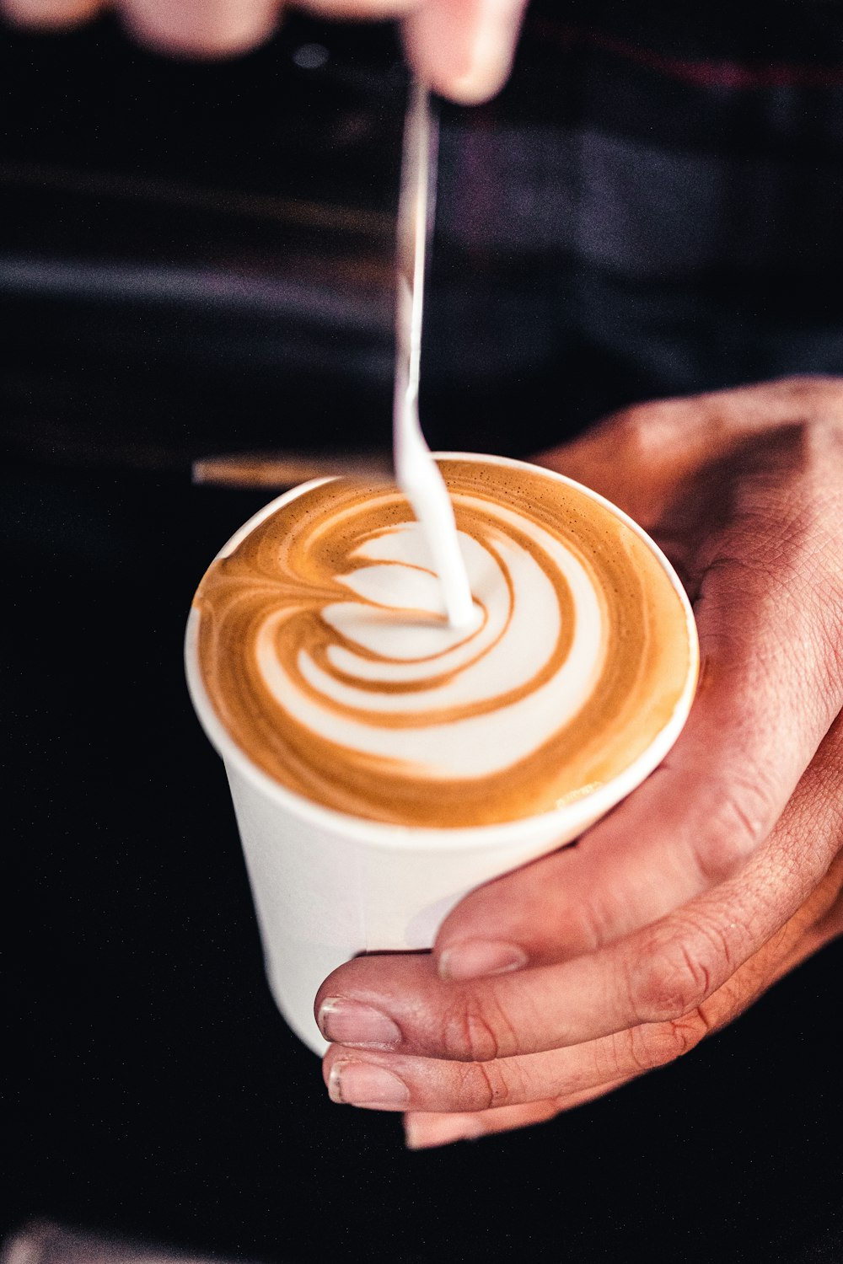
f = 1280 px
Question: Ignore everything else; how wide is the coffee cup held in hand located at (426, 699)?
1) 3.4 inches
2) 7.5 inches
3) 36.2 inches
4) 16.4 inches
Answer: 1

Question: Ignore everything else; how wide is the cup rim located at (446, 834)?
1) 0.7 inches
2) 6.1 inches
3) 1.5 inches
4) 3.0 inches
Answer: 4

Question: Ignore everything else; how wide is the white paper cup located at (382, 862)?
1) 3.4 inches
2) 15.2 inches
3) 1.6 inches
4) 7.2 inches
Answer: 1

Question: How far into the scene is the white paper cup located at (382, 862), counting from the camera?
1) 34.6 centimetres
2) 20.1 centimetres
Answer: 2

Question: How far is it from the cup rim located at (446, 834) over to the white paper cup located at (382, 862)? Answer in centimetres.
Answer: 1.4 centimetres

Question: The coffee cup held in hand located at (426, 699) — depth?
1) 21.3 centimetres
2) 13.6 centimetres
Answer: 1

